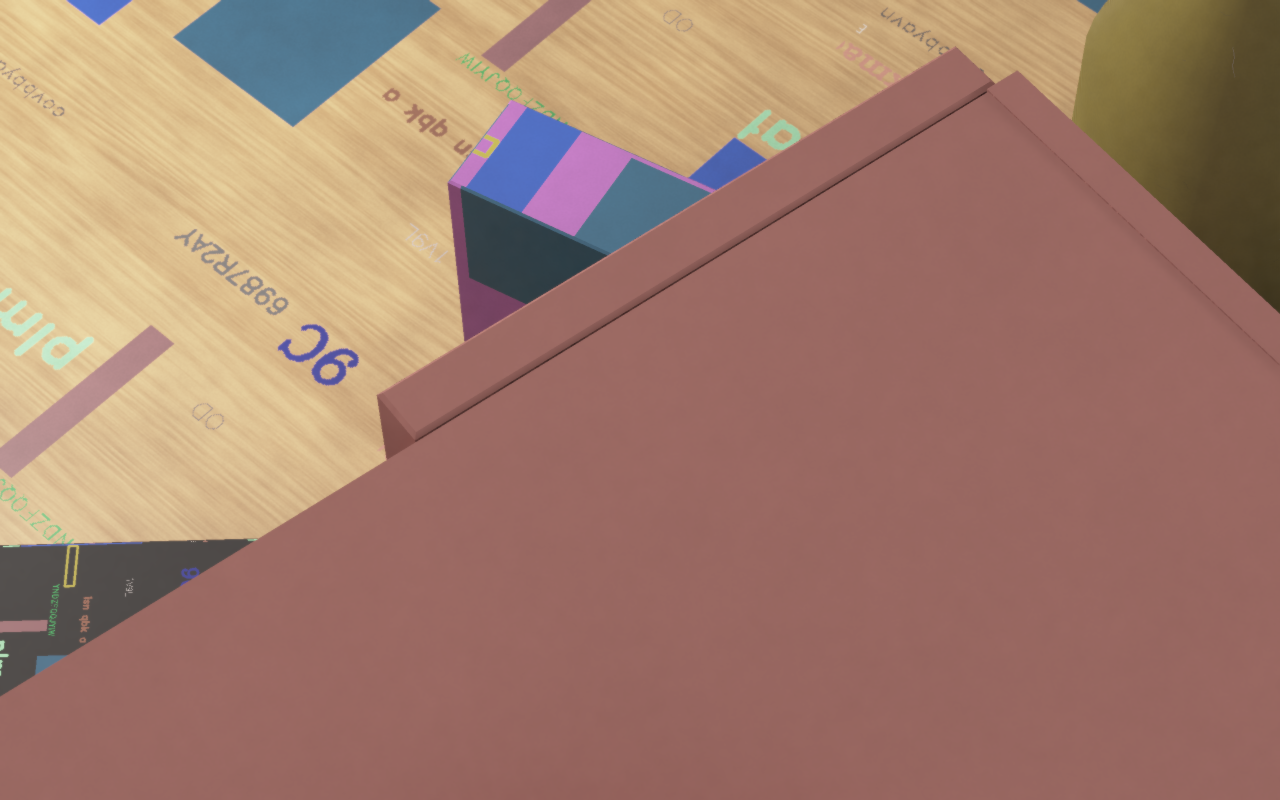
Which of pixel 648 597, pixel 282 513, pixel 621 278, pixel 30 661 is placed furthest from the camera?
pixel 282 513

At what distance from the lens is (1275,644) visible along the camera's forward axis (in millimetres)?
564

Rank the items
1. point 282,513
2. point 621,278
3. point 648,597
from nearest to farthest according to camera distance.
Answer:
point 648,597
point 621,278
point 282,513

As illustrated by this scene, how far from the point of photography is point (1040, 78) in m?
1.189

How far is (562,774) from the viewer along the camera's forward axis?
55.0 cm

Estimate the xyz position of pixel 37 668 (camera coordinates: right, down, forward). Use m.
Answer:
(-0.200, 0.089, 0.972)

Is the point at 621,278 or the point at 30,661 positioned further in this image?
the point at 30,661

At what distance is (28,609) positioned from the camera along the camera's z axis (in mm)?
985

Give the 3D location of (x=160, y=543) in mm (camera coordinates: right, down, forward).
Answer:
(-163, 49, 999)

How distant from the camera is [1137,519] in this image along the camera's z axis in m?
0.580

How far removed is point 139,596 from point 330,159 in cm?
24.8

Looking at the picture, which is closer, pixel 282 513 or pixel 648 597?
pixel 648 597

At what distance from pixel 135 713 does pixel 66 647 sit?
0.430 meters

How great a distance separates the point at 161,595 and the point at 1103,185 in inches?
18.07

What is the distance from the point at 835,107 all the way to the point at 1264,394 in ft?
1.966

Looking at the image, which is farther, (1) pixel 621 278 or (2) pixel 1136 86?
(2) pixel 1136 86

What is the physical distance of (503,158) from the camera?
3.063 feet

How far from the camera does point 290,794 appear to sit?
54.8 centimetres

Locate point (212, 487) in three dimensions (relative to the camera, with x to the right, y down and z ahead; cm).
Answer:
(-15.8, 3.2, 108.4)

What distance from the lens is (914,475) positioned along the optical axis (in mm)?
586

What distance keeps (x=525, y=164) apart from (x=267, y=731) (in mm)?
402

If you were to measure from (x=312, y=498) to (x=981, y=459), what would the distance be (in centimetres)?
52.8

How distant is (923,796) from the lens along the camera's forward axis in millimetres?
547
